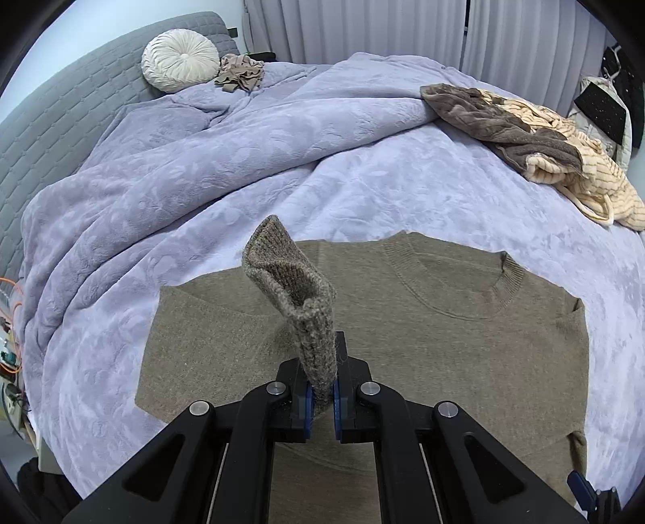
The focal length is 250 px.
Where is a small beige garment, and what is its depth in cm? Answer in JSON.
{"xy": [239, 74], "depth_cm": 65.8}
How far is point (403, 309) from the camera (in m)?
0.239
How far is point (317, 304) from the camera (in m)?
0.071
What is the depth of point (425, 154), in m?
0.383
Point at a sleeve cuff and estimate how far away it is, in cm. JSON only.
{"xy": [288, 277], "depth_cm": 8.4}
